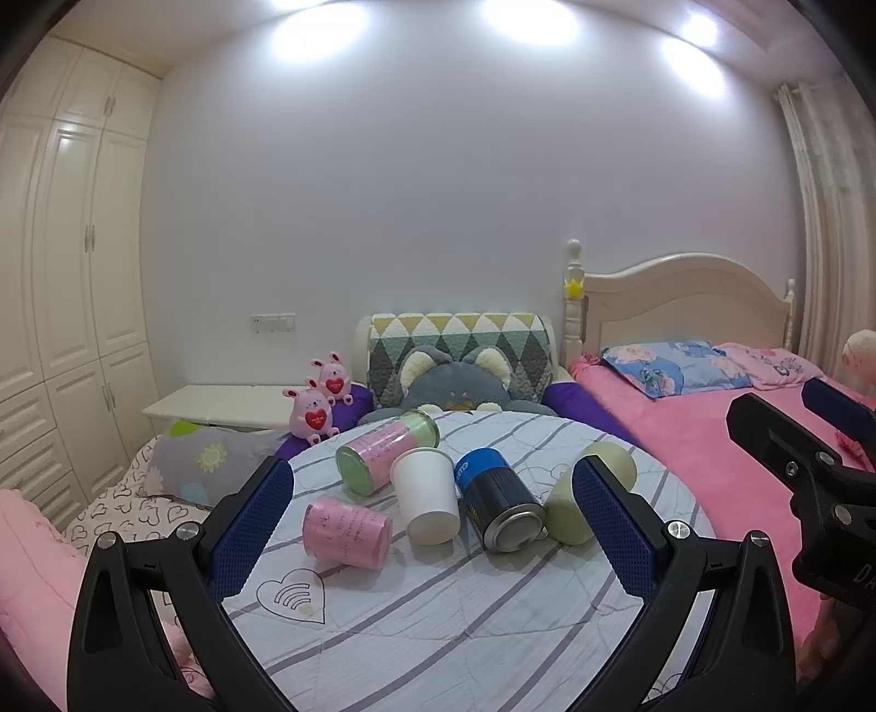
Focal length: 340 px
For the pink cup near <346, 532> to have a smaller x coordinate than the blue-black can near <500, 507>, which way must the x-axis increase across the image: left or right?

right

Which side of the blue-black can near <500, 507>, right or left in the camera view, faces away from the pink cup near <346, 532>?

right

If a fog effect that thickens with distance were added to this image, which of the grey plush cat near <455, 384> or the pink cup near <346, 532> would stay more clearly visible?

the pink cup

